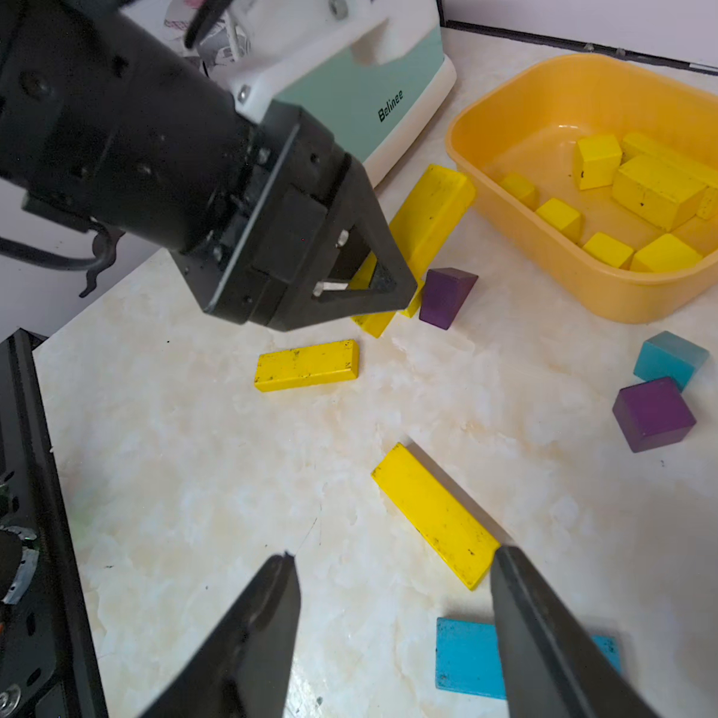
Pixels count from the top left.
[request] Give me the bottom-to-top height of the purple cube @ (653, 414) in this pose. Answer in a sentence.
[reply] In this pose, the height of the purple cube @ (653, 414) is 3.0cm.
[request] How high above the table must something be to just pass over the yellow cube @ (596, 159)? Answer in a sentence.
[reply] The top of the yellow cube @ (596, 159) is 3.3cm above the table.
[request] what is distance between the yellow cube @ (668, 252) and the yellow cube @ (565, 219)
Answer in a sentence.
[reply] The segment joining the yellow cube @ (668, 252) and the yellow cube @ (565, 219) has a length of 7.5cm.
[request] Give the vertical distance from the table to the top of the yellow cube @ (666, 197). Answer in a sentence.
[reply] Measured up from the table, the highest point of the yellow cube @ (666, 197) is at 3.2cm.
